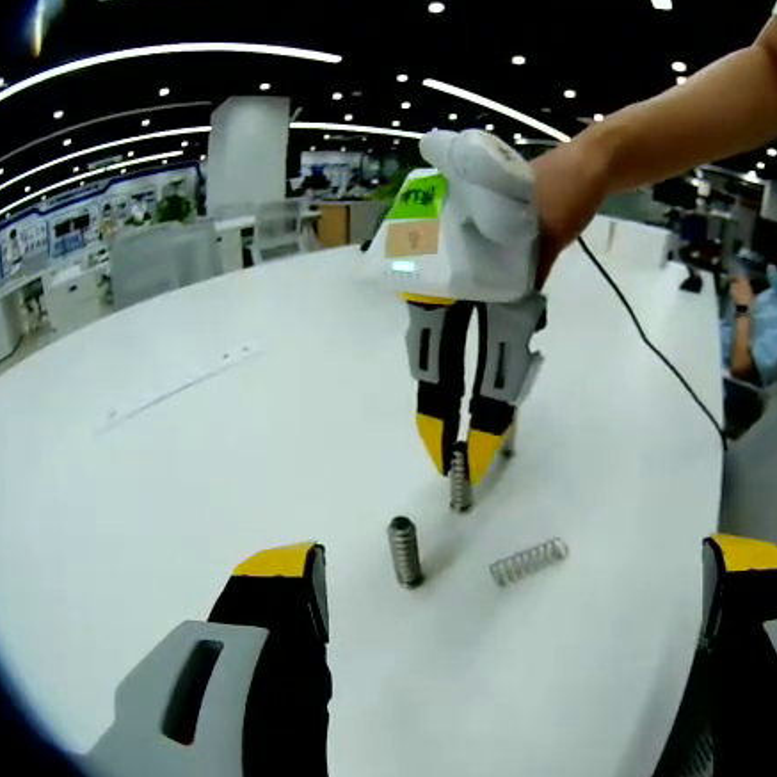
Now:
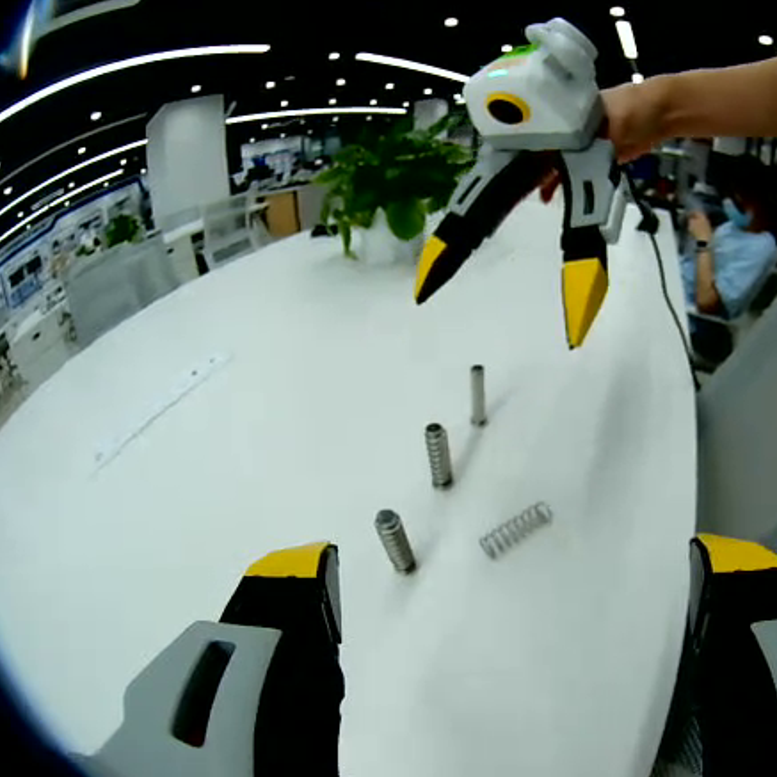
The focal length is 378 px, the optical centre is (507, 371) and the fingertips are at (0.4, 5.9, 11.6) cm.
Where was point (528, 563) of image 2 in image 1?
[539, 593]
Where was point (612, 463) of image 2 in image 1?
[632, 509]
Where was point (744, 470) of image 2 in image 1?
[763, 530]
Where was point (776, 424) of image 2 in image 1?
out of view
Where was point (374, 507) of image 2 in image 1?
[390, 515]
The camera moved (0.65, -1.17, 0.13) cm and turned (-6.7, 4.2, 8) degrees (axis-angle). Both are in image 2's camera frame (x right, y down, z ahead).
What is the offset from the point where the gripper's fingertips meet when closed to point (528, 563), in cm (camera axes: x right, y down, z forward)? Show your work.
Same point in image 1: (539, 593)
Lens distortion: too large to triangulate
Depth by eye ~ 22.7 cm
Right of the camera ~ 1.4 cm
Down from the camera ~ 12.7 cm
Offset = (right, down, depth) - fingertips = (1.4, 12.7, 22.7) - (0.4, 5.9, 11.6) = (1.0, 6.8, 11.1) cm
Between the fingers? no
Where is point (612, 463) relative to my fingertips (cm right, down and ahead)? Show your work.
Same point in image 1: (632, 509)
Lens distortion: too large to triangulate
Depth by eye ~ 30.2 cm
Right of the camera ~ 8.8 cm
Down from the camera ~ 7.7 cm
Offset = (right, down, depth) - fingertips = (8.8, 7.7, 30.2) - (0.4, 5.9, 11.6) = (8.4, 1.8, 18.6) cm
Between the fingers? no
